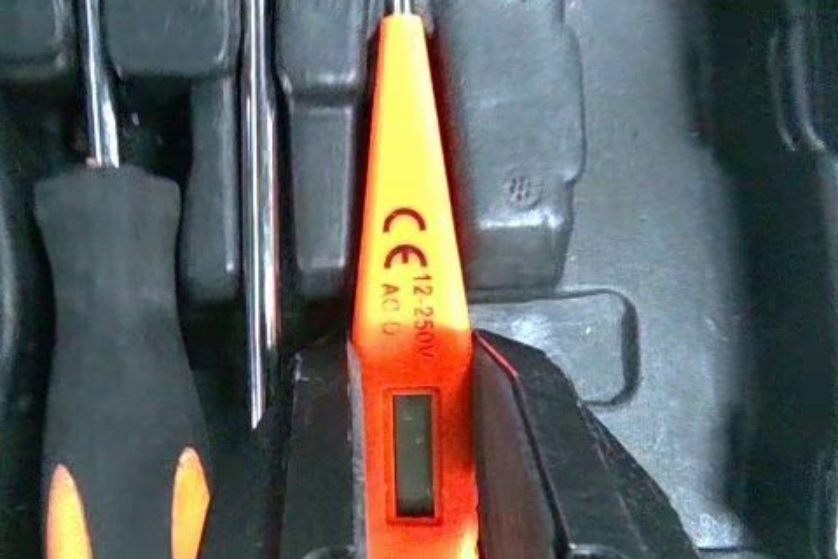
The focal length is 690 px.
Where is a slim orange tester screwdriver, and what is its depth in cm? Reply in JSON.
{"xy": [409, 406], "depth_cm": 9.4}
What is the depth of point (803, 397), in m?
0.104
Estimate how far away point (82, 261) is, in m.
0.092
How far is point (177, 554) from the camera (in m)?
0.089
